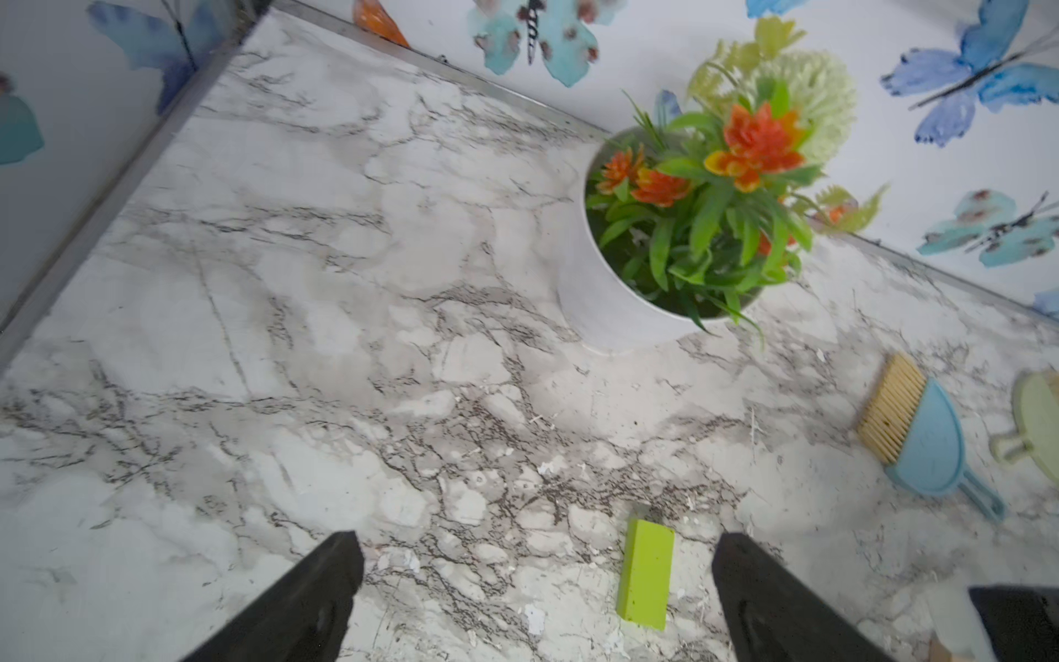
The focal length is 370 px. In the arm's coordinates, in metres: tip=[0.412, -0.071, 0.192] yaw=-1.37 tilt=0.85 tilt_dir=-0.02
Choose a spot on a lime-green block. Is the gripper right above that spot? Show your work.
Lime-green block: at (648, 539)
Spot straight below the gripper: (470, 507)
Error right in the image ≈ 0.126 m
Error up in the image ≈ -0.021 m
Image right, in the arm's axes = (cos(yaw), sin(yaw)) = (cos(-1.37), sin(-1.37)) = (0.199, -0.980)
Image up, in the arm's axes = (-sin(yaw), cos(yaw)) = (0.980, 0.199)
Move = error right × image right + error up × image up = 0.126 × (0.199, -0.980) + (-0.021) × (0.980, 0.199) = (0.004, -0.128) m
Target = tip + move = (0.412, -0.071) + (0.004, -0.128) = (0.416, -0.199) m
Distance to move = √(0.004² + (-0.128)²) = 0.128 m
Lined up (within 0.02 m)? 0.128 ≥ 0.02, so no
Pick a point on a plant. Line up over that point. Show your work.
Plant: at (726, 169)
Spot straight below the gripper: (470, 507)
Error right in the image ≈ 0.071 m
Error up in the image ≈ 0.118 m
Image right, in the arm's axes = (cos(yaw), sin(yaw)) = (cos(-1.37), sin(-1.37)) = (0.199, -0.980)
Image up, in the arm's axes = (-sin(yaw), cos(yaw)) = (0.980, 0.199)
Move = error right × image right + error up × image up = 0.071 × (0.199, -0.980) + 0.118 × (0.980, 0.199) = (0.130, -0.046) m
Target = tip + move = (0.412, -0.071) + (0.130, -0.046) = (0.542, -0.117) m
Distance to move = √(0.130² + (-0.046)²) = 0.138 m
Already lined up (within 0.02 m)? 0.138 ≥ 0.02, so no
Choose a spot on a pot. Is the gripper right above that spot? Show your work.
Pot: at (615, 320)
Spot straight below the gripper: (470, 507)
Error right in the image ≈ 0.076 m
Error up in the image ≈ 0.104 m
Image right, in the arm's axes = (cos(yaw), sin(yaw)) = (cos(-1.37), sin(-1.37)) = (0.199, -0.980)
Image up, in the arm's axes = (-sin(yaw), cos(yaw)) = (0.980, 0.199)
Move = error right × image right + error up × image up = 0.076 × (0.199, -0.980) + 0.104 × (0.980, 0.199) = (0.117, -0.054) m
Target = tip + move = (0.412, -0.071) + (0.117, -0.054) = (0.529, -0.125) m
Distance to move = √(0.117² + (-0.054)²) = 0.129 m
Lined up (within 0.02 m)? 0.129 ≥ 0.02, so no
